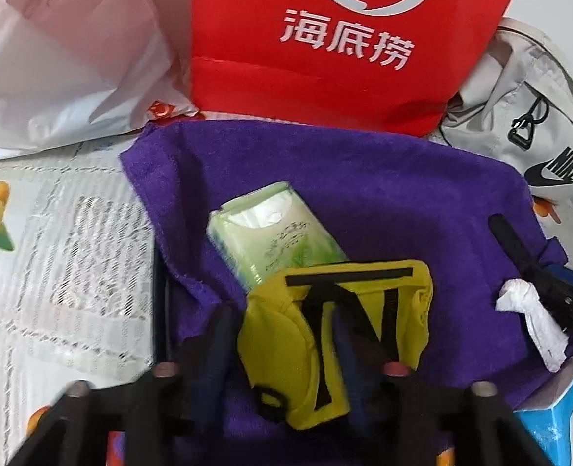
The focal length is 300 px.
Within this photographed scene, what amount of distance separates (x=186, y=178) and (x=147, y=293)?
0.227 ft

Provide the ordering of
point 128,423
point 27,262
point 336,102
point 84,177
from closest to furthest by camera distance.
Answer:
point 128,423
point 27,262
point 84,177
point 336,102

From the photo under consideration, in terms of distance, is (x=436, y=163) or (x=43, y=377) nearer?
(x=43, y=377)

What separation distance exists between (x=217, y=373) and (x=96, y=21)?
0.633ft

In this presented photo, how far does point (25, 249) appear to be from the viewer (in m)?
0.143

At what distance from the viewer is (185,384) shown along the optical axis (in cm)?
6.7

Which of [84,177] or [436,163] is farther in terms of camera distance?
[436,163]

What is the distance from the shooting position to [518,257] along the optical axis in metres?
0.223

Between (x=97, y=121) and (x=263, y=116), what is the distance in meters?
0.136

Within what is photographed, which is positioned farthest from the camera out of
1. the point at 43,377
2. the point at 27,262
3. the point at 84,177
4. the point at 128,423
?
the point at 84,177

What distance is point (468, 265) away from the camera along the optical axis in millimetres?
213

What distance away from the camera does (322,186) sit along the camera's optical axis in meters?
0.211

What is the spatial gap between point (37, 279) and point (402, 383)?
0.197 m

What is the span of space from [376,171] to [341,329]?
0.513ft

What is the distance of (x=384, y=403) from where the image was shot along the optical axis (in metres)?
0.064

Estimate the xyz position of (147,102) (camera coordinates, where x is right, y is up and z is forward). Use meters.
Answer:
(-0.106, 0.100, 0.198)

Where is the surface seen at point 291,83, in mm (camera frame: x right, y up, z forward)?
(4, 116, 213)

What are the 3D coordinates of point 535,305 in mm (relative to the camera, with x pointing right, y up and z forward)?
(202, -58, 177)

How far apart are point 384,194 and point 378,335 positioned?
0.395ft

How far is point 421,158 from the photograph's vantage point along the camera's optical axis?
0.745 ft

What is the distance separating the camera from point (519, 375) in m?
0.160

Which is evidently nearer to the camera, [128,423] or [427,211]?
[128,423]

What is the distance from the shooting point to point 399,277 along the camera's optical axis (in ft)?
0.492
